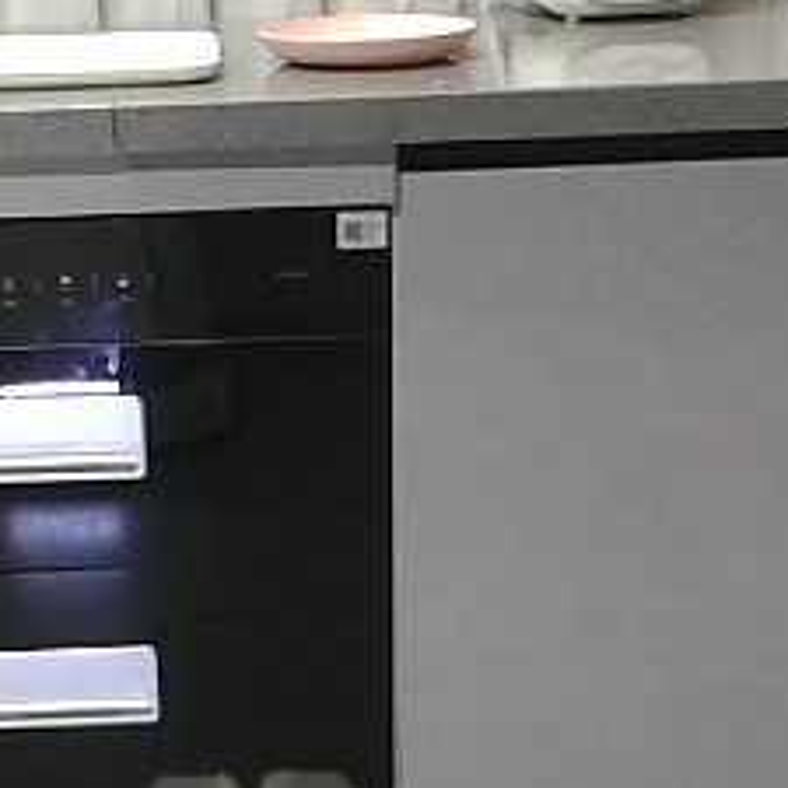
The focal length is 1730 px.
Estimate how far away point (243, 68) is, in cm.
154.0
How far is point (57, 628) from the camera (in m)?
1.539
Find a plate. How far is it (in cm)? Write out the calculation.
Pixel: (341, 36)
Endpoints: (264, 40), (467, 40)
Span in pixels = 467 − 264 = 203 px
Physical span ≈ 18.2 cm
Distance = focal length × physical span ÷ span in pixels = 1730 × 18.2 ÷ 203 = 155.1 cm
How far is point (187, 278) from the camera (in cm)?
142.6
